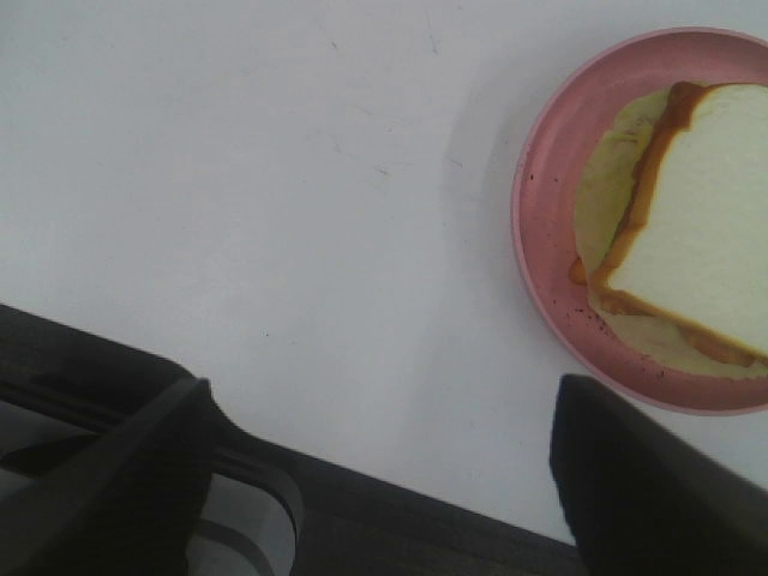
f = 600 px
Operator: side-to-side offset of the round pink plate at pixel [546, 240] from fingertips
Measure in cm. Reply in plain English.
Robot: Lining my fingers up with the round pink plate at pixel [546, 240] takes a sideways move of 9.7 centimetres right.
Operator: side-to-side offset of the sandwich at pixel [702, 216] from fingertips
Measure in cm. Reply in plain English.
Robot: Lining my fingers up with the sandwich at pixel [702, 216] takes a sideways move of 16.1 centimetres right.
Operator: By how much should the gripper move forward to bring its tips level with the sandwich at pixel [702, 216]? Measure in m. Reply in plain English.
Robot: In the gripper's forward direction, the gap from the tips to the sandwich at pixel [702, 216] measures 0.183 metres.
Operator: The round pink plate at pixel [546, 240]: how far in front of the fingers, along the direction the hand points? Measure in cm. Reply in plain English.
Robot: The fingertips would come level with the round pink plate at pixel [546, 240] after a forward move of 22.0 centimetres.
